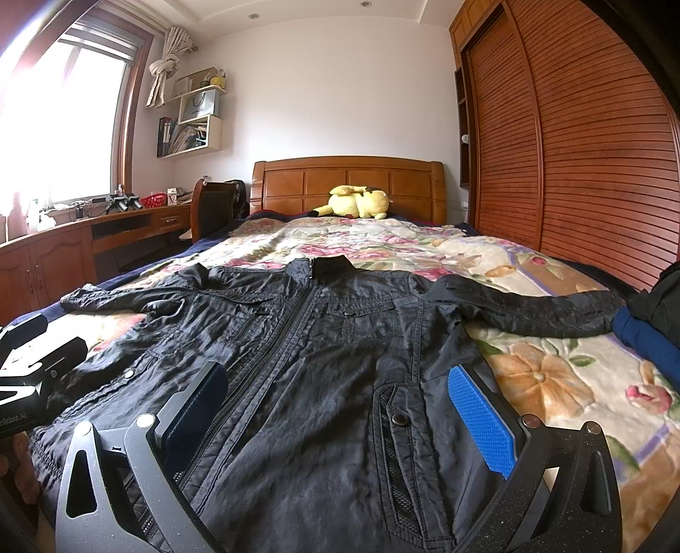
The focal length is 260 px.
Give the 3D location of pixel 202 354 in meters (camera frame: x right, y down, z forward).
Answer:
(-0.169, 0.084, 0.289)

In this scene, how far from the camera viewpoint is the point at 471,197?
1.40 metres

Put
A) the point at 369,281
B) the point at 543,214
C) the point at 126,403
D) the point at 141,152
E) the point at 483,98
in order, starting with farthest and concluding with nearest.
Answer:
the point at 141,152
the point at 483,98
the point at 543,214
the point at 369,281
the point at 126,403

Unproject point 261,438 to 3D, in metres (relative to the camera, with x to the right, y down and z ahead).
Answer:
(-0.056, 0.111, 0.164)

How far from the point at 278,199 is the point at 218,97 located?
1063 millimetres

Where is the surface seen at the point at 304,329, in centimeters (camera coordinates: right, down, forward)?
(-4.6, 5.9, 36.3)

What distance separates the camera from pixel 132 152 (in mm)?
1300

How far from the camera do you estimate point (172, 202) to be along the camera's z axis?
5.159ft

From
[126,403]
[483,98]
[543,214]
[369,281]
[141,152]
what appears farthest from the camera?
[141,152]

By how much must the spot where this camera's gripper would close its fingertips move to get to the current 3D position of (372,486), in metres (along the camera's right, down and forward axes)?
(0.021, 0.090, 0.001)

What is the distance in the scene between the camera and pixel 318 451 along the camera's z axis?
156 mm

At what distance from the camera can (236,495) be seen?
11.5 centimetres

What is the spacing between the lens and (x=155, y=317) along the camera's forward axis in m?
0.38

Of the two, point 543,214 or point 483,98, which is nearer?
point 543,214

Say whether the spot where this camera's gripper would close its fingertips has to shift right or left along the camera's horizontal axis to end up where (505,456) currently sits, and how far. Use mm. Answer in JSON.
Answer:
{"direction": "right", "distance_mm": 52}

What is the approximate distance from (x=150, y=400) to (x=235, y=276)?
389 mm

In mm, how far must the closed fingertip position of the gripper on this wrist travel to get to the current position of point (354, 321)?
261

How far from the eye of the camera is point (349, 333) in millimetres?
353

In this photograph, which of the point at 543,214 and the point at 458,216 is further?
the point at 458,216

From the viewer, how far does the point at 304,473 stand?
0.452 feet

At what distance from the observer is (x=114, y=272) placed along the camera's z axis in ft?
3.52

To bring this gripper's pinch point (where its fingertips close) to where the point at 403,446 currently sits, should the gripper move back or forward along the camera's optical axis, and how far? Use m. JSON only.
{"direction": "forward", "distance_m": 0.034}

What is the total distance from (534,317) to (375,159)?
1.66m

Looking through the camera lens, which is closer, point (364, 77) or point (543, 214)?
point (543, 214)

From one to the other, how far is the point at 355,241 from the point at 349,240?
29mm

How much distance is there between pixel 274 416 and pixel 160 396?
11.4 centimetres

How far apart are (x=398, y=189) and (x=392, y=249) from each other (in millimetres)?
960
